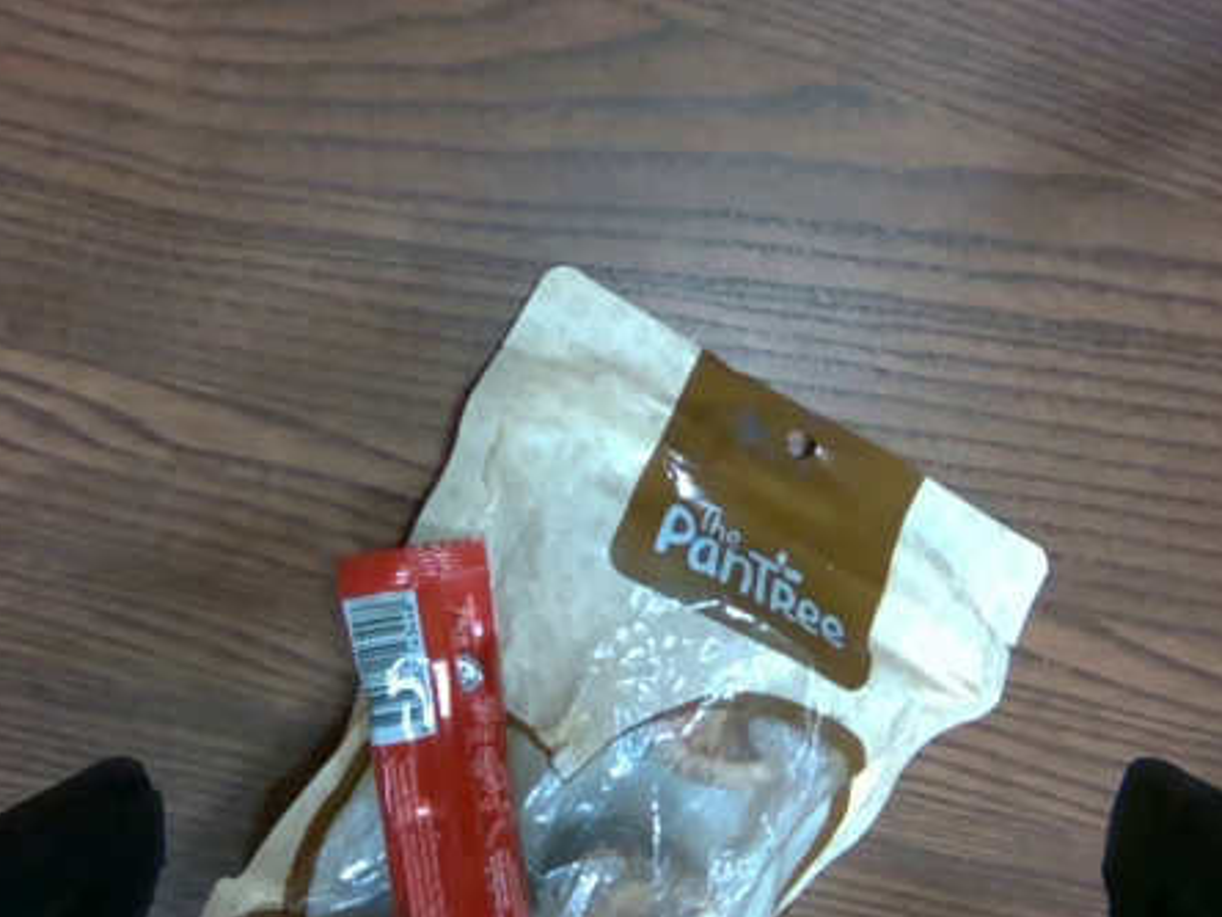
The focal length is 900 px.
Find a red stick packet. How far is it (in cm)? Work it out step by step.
Location: (416, 593)
Opposite edges: (379, 778), (507, 763)
Apparent size = √((507 − 379)² + (778 − 763)²) = 129 px
Real size ≈ 2.8 cm
Distance from the camera = focal length × real size ÷ apparent size = 900 × 2.8 ÷ 129 = 19.5 cm
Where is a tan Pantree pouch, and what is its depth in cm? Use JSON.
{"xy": [766, 598], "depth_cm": 20.7}
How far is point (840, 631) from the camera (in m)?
0.213
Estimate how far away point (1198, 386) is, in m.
0.249
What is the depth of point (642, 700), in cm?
20.5
